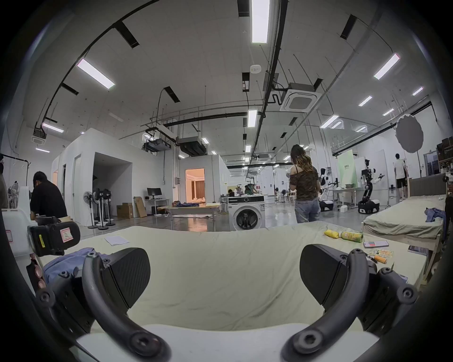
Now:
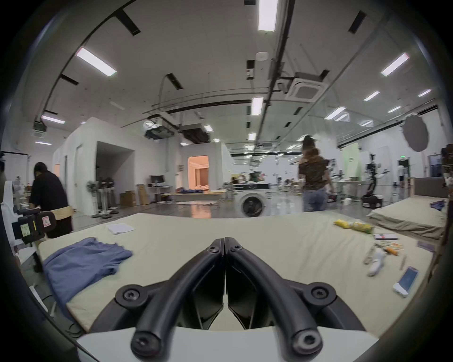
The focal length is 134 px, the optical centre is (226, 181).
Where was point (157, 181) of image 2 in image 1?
[154, 194]
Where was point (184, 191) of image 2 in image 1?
[180, 204]
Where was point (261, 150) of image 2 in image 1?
[257, 162]
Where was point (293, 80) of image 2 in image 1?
[287, 91]
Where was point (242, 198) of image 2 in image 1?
[237, 211]
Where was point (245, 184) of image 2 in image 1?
[239, 197]
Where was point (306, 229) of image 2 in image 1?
[295, 241]
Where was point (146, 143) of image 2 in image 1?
[144, 156]
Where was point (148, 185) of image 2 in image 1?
[146, 198]
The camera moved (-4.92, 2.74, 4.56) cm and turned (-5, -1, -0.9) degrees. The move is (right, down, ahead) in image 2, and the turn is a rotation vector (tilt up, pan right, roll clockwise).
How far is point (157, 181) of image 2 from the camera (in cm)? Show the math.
Match in image 1: (154, 194)
Lens distortion: too large to triangulate
Depth ≈ 555.4 cm
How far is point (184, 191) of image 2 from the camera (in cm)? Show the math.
Match in image 1: (180, 204)
Lens distortion: small
With the camera's turn undone = (180, 204) rotated by (5, 1, 0.9) degrees = (183, 191)
Disparity in x = 183 - 184 = -1 px, too small to triangulate
Depth ≈ 204.9 cm
